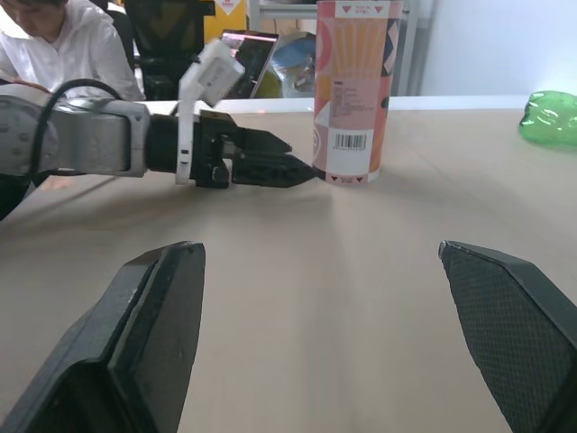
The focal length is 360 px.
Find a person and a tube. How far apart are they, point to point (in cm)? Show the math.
Person: at (45, 45), depth ≈ 111.5 cm
Tube: at (355, 90), depth ≈ 29.7 cm
Difference across the image ≈ 93.9 cm
Depth difference = 111.5 − 29.7 = 81.8 cm
Straight-line distance = √(difference across the image² + depth difference²) = √(93.9² + 81.8²) = 124.5 cm
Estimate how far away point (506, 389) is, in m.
0.073
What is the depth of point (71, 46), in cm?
114.0
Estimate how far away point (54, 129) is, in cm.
26.0
